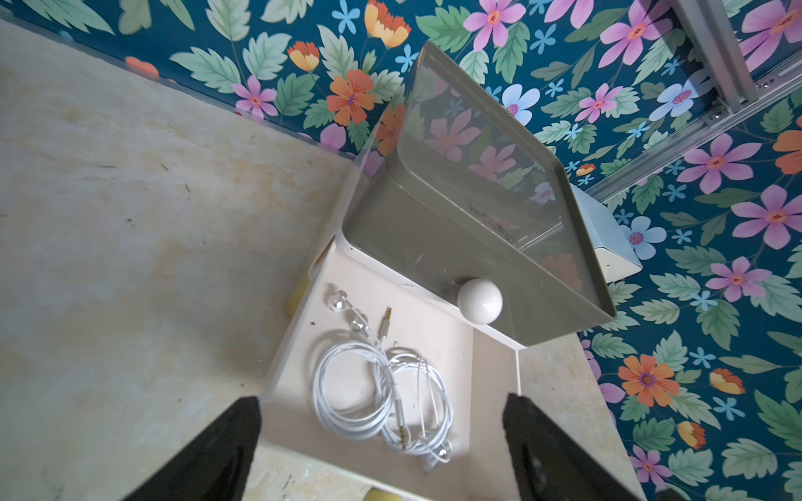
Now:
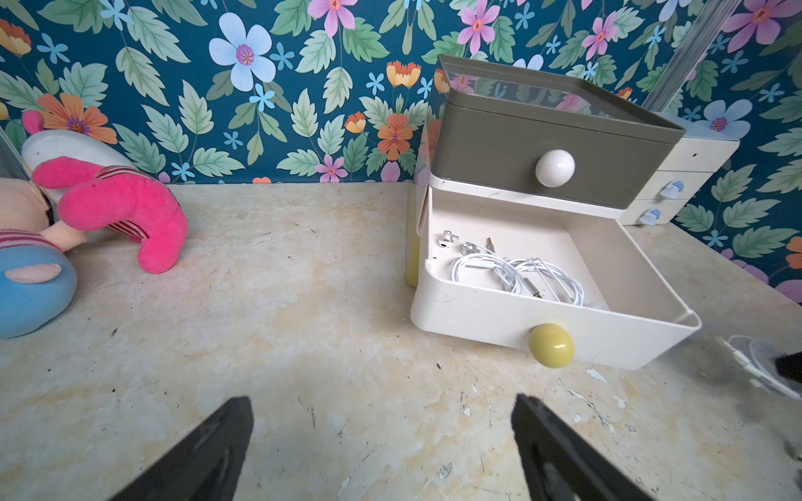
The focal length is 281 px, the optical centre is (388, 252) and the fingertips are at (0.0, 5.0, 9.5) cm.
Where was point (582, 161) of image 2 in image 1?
[511, 305]
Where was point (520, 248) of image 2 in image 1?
[418, 327]
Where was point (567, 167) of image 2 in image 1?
[492, 310]
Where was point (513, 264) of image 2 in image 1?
[396, 363]
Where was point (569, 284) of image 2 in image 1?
[443, 405]
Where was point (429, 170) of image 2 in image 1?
[341, 226]
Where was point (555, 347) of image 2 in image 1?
out of view
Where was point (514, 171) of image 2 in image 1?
[435, 278]
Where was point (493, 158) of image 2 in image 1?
[418, 253]
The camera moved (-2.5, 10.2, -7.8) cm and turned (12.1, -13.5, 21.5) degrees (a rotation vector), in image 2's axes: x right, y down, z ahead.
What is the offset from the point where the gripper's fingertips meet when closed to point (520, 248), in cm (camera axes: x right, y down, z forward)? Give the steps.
In image 1: (418, 327)
Lens distortion: small
Corrected for the turn = (418, 327) rotated by (-12.1, 13.5, -21.5) degrees = (535, 369)
Shift in y = 369 − 248 = 121 px
Pixels from centre = 369 − 252 = 117 px
Depth = (focal length × move down − pixels from centre × move ahead) ÷ shift = (281 × 10.2 − 117 × (-7.8)) ÷ 121 = (2866.2 − (-912.6)) ÷ 121 = 3778.8 ÷ 121 = 31.2 cm
Right of the camera ≈ 14.8 cm
Down from the camera ≈ -0.4 cm
From the fingertips = (right, down, depth) − fingertips = (14.8, -0.4, 31.2) − (0.0, 5.0, 9.5) = (14.8, -5.4, 21.7) cm
Between the fingers? no
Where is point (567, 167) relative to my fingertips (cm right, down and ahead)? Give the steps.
In image 1: (492, 310)
Lens distortion: small
Corrected for the turn = (492, 310) rotated by (-12.1, 13.5, -21.5) degrees = (614, 321)
Shift in y = 321 − 167 = 154 px
Pixels from centre = 321 − 252 = 69 px
Depth = (focal length × move down − pixels from centre × move ahead) ÷ shift = (281 × 10.2 − 69 × (-7.8)) ÷ 154 = (2866.2 − (-538.2)) ÷ 154 = 3404.4 ÷ 154 = 22.1 cm
Right of the camera ≈ 14.2 cm
Down from the camera ≈ -6.3 cm
From the fingertips = (right, down, depth) − fingertips = (14.2, -6.3, 22.1) − (0.0, 5.0, 9.5) = (14.2, -11.3, 12.6) cm
Between the fingers? no
